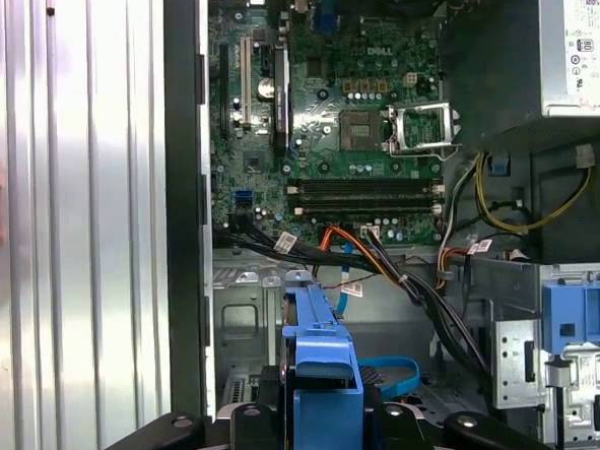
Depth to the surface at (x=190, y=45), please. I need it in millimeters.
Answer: The camera is 249mm from the surface at (x=190, y=45).
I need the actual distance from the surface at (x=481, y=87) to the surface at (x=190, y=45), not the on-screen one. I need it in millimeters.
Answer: It's about 261mm.
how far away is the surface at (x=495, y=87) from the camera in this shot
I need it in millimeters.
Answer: It's 345mm away.
